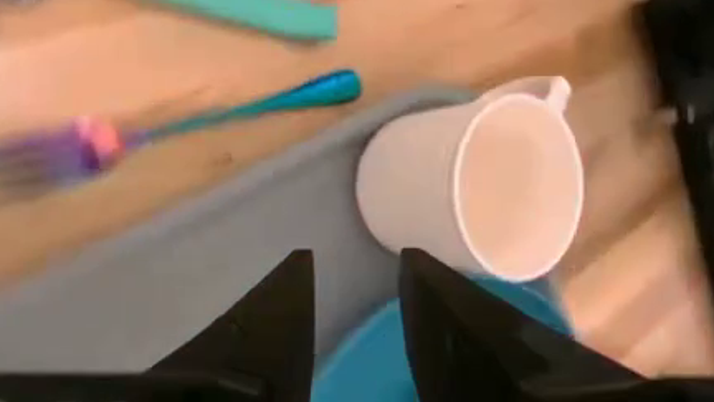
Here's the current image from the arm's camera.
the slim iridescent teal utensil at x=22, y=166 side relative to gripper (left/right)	left
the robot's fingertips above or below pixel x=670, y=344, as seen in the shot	above
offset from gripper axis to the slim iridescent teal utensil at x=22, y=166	0.142m to the left, 0.021m down
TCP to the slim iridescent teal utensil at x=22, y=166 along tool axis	0.130m
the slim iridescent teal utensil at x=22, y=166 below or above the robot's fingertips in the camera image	above
